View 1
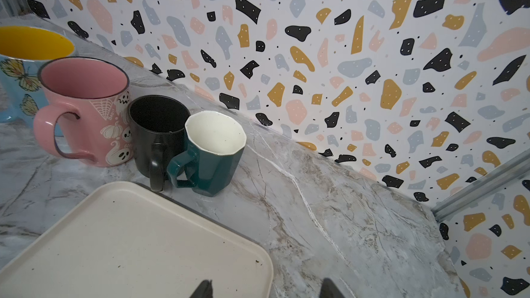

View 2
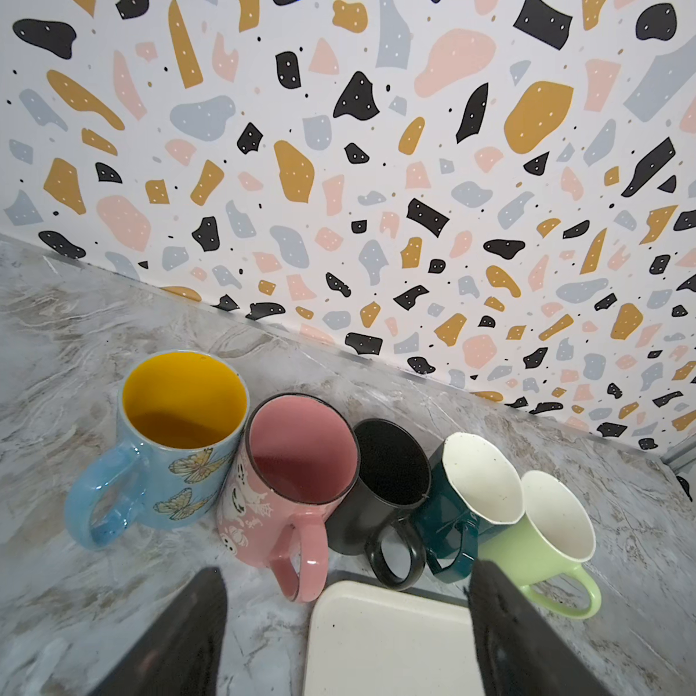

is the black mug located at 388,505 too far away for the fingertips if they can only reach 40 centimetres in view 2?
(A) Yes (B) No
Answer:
B
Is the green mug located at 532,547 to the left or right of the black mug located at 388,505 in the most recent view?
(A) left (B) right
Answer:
B
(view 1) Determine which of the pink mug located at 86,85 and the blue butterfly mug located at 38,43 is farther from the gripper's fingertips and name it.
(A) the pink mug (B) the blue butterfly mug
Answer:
B
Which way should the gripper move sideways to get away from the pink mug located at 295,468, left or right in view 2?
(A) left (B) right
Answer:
B
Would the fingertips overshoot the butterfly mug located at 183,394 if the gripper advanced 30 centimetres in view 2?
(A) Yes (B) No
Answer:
A
